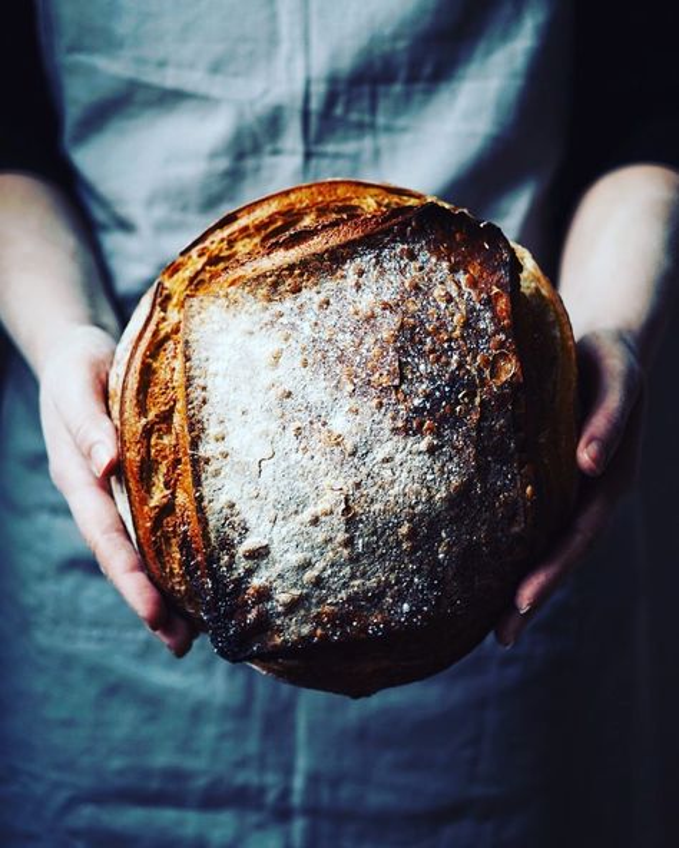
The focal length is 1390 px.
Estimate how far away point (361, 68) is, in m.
0.85
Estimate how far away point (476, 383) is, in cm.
67.2
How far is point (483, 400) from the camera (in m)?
0.67
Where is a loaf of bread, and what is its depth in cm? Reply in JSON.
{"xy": [345, 430], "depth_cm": 66.6}
